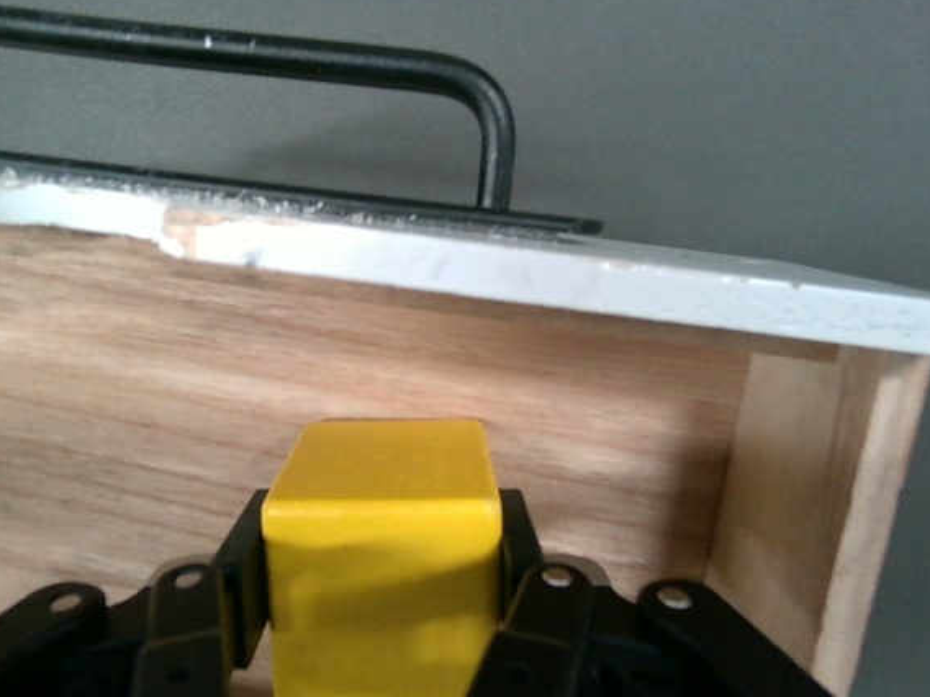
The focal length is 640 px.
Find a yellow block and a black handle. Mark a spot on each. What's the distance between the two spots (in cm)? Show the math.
Yellow block: pixel (382, 509), depth ≈ 12.8 cm
Black handle: pixel (58, 33), depth ≈ 13.3 cm
Difference in the image plane ≈ 12.0 cm
Depth difference = 13.3 - 12.8 = 0.5 cm
Distance = sqrt(difference in the image plane^2 + depth difference^2) = sqrt(12.0^2 + 0.5^2) = 12.0 cm
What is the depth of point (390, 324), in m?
0.173
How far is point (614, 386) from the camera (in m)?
0.173
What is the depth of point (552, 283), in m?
0.102
